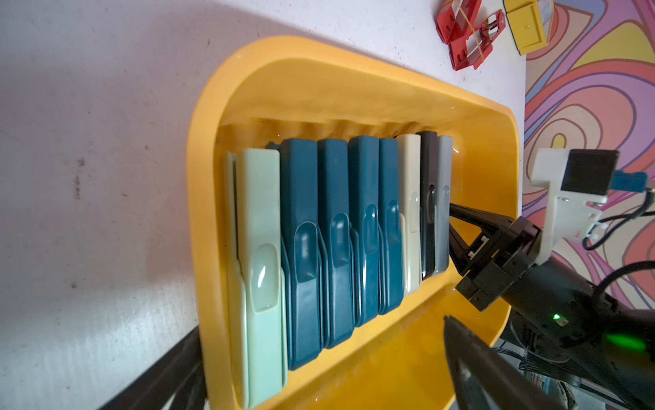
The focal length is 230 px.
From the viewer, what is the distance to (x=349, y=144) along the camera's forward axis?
0.167m

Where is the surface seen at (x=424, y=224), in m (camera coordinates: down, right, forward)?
(0.020, 0.092, 0.220)

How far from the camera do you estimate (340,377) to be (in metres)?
0.205

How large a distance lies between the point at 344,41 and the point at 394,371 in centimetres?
28.3

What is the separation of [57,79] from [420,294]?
0.339 metres

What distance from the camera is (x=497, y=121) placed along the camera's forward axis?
251 millimetres

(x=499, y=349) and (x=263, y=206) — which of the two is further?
(x=499, y=349)

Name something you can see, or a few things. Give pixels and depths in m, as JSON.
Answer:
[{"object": "yellow storage box", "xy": [319, 89], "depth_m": 0.125}]

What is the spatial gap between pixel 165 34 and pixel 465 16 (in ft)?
1.053

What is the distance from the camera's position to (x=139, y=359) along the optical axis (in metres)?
0.123

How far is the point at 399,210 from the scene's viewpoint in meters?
0.203

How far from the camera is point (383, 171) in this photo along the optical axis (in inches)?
7.22

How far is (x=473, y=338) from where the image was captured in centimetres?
7.9

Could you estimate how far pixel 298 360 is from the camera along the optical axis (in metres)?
0.144

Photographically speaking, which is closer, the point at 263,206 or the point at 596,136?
the point at 263,206

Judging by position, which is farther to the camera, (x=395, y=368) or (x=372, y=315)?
(x=395, y=368)

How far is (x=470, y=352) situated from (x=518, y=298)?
18.0cm

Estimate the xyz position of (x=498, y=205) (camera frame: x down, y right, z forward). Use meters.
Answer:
(0.005, 0.218, 0.293)
